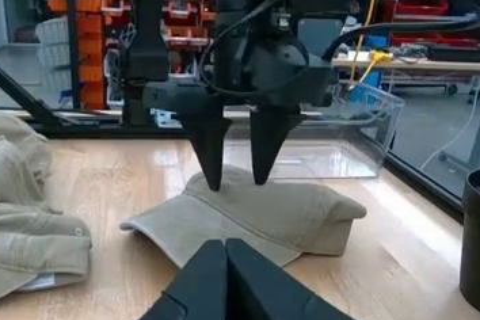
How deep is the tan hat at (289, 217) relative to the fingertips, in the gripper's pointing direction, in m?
0.264 meters.
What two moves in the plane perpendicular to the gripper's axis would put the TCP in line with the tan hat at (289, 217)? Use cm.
Right 8.7 centimeters; down 11.3 centimeters.
